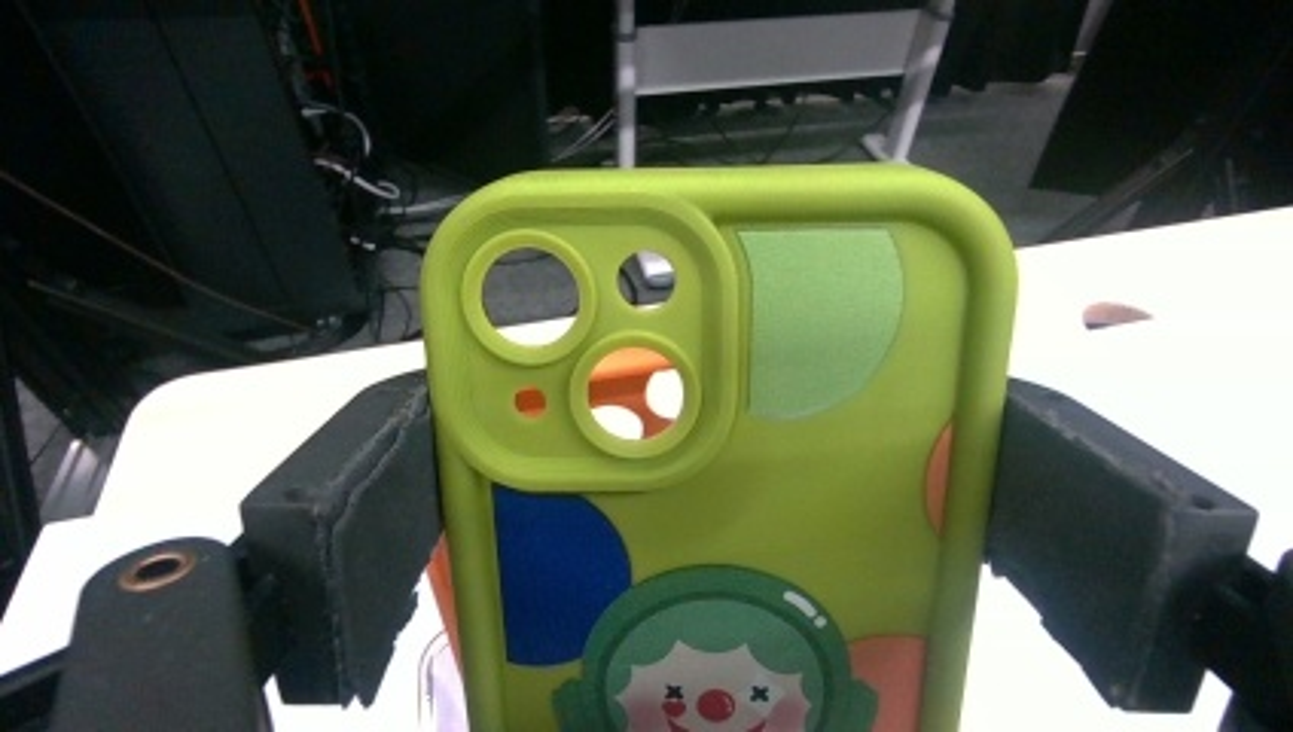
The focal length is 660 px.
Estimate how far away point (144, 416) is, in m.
0.332
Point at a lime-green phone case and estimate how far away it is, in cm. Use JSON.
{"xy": [715, 556], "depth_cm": 8.2}
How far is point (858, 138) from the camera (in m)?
1.872
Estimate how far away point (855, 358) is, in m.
0.076
